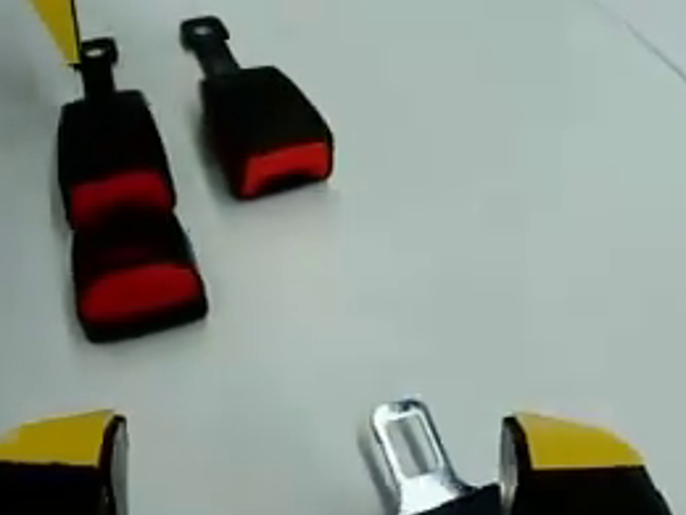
Query: What's the depth of point (465, 415) in this frame?
Result: Somewhere near 8.9 inches.
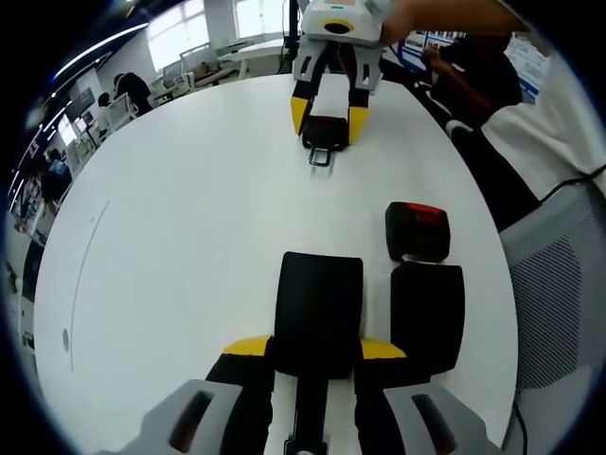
Query: What's the depth of point (204, 215) in this frame?
Result: Somewhere near 6.8 inches.
